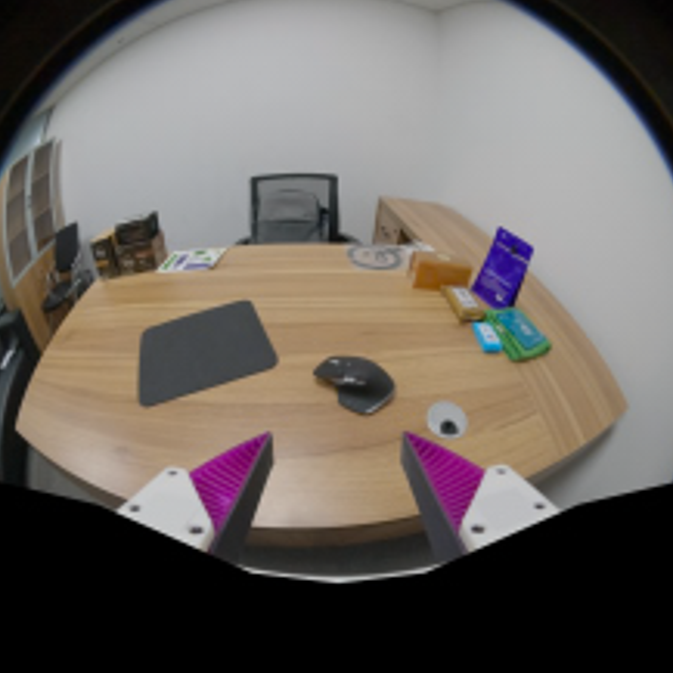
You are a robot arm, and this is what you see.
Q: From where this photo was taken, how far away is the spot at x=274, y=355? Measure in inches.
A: 17.8 inches
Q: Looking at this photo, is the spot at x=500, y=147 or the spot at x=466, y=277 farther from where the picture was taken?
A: the spot at x=500, y=147
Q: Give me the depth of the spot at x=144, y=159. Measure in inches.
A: 49.0 inches
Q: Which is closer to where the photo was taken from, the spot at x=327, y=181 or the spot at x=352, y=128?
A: the spot at x=327, y=181
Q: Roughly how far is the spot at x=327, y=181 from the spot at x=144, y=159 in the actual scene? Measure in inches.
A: 58.3 inches
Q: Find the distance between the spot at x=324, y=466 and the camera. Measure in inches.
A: 12.5 inches
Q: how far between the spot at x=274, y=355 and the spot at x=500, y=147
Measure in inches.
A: 53.9 inches
